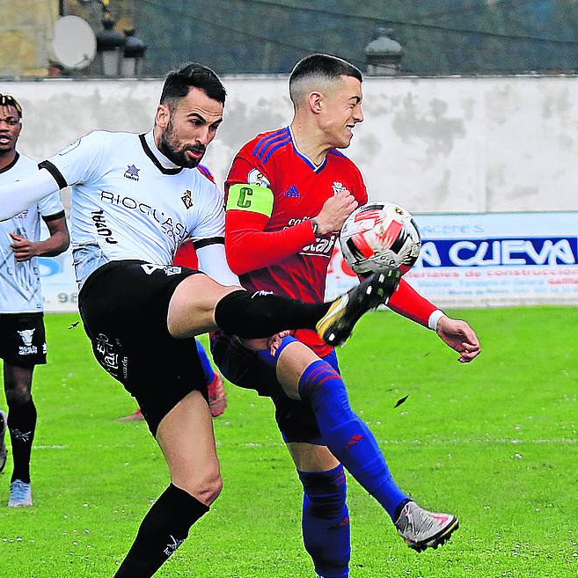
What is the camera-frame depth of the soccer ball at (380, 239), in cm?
883.6
